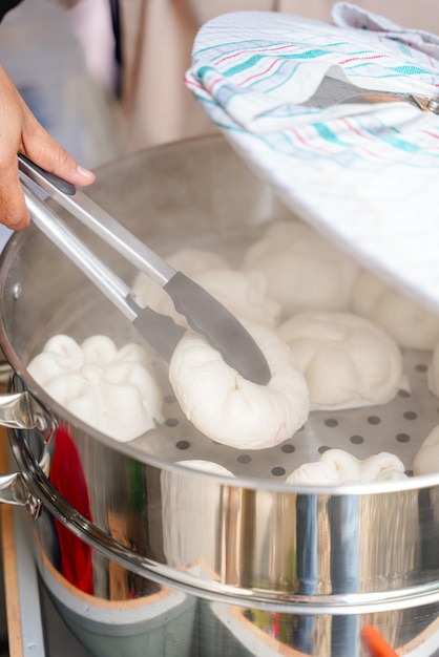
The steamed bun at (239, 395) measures 10 cm across.
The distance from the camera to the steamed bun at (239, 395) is 83 cm.
